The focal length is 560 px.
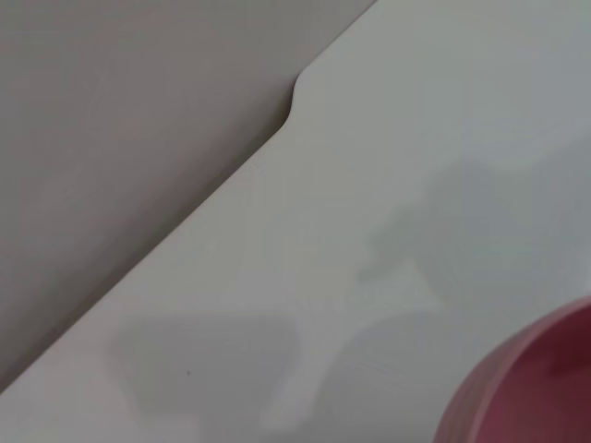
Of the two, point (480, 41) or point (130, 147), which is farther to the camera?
point (480, 41)

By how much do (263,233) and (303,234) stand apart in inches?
1.01

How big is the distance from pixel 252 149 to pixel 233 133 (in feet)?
0.12

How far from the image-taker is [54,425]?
1.007 ft

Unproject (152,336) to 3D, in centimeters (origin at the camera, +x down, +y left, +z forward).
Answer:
(6.6, 8.0, 33.0)

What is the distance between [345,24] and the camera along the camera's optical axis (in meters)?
0.46

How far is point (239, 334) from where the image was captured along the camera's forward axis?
0.33m

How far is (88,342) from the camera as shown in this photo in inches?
13.02

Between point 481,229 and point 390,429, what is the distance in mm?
138

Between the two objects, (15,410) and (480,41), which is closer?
(15,410)

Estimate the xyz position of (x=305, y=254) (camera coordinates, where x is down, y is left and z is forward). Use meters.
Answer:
(0.019, -0.010, 0.352)

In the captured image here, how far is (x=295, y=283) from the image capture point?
1.121 ft

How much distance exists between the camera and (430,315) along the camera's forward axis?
12.86 inches

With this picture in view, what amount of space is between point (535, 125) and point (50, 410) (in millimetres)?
357

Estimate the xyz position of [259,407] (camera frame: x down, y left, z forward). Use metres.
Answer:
(0.099, 0.016, 0.304)

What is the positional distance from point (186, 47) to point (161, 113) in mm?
41

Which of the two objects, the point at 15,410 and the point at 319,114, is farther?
the point at 319,114

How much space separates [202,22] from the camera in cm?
32.1

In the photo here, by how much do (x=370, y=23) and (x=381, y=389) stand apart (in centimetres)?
29.7

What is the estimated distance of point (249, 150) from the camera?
0.44m

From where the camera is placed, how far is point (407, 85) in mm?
423
